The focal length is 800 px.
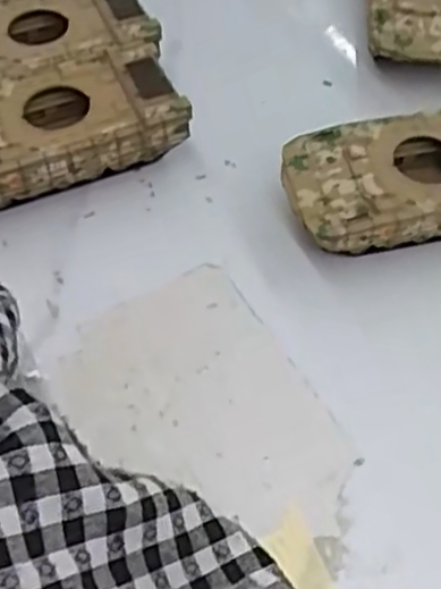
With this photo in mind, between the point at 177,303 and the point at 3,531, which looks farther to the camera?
the point at 177,303

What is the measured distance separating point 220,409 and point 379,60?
0.175 metres

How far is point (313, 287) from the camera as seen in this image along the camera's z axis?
11.16 inches

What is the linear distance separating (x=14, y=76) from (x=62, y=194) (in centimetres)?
5.2

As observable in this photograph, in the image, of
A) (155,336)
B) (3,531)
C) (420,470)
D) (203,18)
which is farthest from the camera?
(203,18)

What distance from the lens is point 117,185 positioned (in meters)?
0.312

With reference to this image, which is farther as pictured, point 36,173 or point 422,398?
point 36,173

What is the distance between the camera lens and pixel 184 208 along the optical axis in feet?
0.995

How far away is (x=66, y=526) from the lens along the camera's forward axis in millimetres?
160

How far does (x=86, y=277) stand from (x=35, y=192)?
0.040 m

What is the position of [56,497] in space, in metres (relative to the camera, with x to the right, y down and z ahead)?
(-0.031, 0.038, 0.159)

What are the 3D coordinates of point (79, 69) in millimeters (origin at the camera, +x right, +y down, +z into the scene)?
(-56, -89, 318)

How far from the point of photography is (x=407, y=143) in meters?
0.293

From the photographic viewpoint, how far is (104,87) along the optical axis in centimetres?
30.9

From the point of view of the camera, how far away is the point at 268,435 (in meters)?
0.253

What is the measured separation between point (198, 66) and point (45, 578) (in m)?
0.641

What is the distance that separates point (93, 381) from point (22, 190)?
78 mm

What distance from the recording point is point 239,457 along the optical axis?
0.249m

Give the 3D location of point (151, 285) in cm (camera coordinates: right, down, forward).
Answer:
(-2.4, -0.3, 28.5)

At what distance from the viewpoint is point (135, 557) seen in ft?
0.562

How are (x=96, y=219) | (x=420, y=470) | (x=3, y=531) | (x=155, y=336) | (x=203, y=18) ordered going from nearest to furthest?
(x=3, y=531), (x=420, y=470), (x=155, y=336), (x=96, y=219), (x=203, y=18)

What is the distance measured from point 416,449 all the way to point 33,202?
167mm

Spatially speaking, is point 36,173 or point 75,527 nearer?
point 75,527
